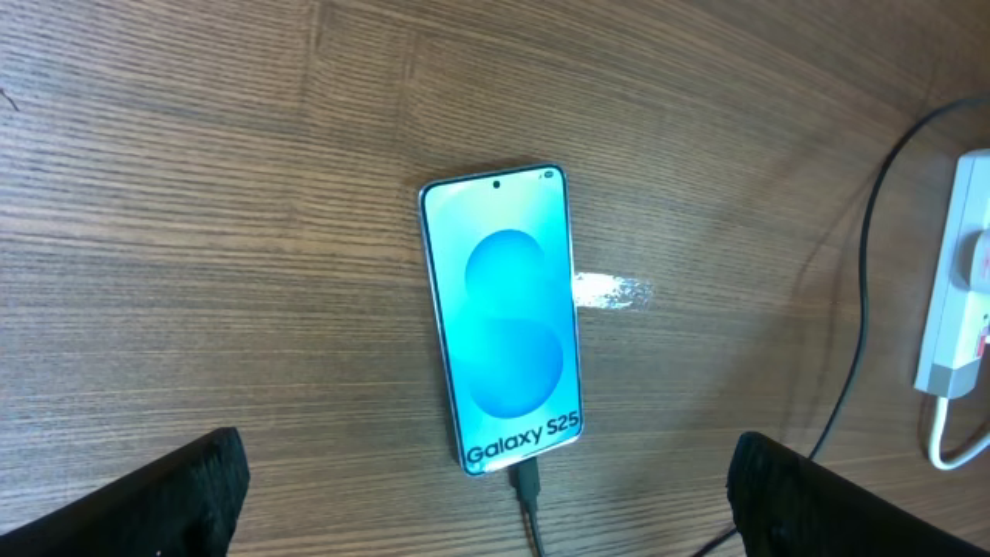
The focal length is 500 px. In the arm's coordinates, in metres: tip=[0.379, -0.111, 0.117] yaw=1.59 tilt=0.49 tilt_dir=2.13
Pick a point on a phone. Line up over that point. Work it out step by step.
Phone: at (497, 215)
Where the gripper would land: (362, 298)
Gap right in the picture ≈ 0.059 m
Gap up in the picture ≈ 0.035 m
Picture right, in the arm's axes = (cos(yaw), sin(yaw)) = (cos(1.59), sin(1.59)) = (-0.019, 1.000)
Picture up, in the arm's axes = (-sin(yaw), cos(yaw)) = (-1.000, -0.019)
Move = gap right × picture right + gap up × picture up = 0.059 × (-0.019, 1.000) + 0.035 × (-1.000, -0.019) = (-0.036, 0.058) m
Goal = tip + move = (0.379, -0.111) + (-0.036, 0.058) = (0.343, -0.053) m
Distance to move = √((-0.036)² + 0.058²) = 0.068 m
Lined up before the move (within 0.02 m)? 0.068 ≥ 0.02, so no
